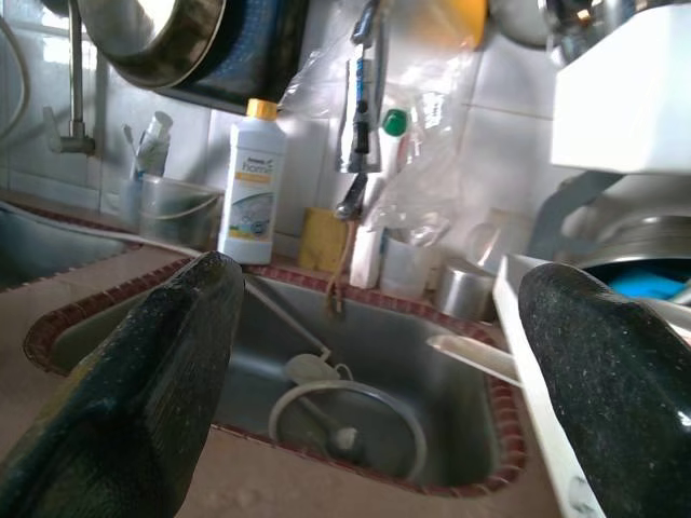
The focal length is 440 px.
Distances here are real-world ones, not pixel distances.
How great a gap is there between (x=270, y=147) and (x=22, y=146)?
502 millimetres

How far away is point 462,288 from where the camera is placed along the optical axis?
0.571 meters

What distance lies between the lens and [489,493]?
27.7cm

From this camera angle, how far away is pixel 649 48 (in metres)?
0.275

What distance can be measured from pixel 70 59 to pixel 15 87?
152 millimetres

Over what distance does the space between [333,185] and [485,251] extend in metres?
0.242

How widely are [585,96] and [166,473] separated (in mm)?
434

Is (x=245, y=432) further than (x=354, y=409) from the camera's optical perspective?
No

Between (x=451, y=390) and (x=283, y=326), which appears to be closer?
(x=451, y=390)

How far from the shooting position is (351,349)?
0.609 metres

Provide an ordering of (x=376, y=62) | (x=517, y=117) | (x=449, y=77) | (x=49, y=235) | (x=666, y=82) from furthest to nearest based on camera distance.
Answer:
(x=49, y=235) → (x=517, y=117) → (x=449, y=77) → (x=376, y=62) → (x=666, y=82)

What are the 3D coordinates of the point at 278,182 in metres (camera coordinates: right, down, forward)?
(-0.096, -0.095, 0.597)

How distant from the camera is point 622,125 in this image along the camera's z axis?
1.000ft

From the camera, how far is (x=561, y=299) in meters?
0.084

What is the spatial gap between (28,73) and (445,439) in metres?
0.852

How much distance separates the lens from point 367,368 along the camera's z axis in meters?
0.608

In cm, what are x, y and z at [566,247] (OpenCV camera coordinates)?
(27.9, -0.5, 55.5)

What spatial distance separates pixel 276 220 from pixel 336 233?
10.6cm

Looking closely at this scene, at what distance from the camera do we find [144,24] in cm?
57.7

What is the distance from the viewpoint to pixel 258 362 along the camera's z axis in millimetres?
630

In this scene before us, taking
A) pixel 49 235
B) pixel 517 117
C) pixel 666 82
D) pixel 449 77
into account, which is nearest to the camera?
pixel 666 82

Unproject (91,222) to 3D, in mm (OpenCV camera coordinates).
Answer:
(-404, -45, 678)

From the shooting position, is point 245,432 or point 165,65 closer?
point 245,432
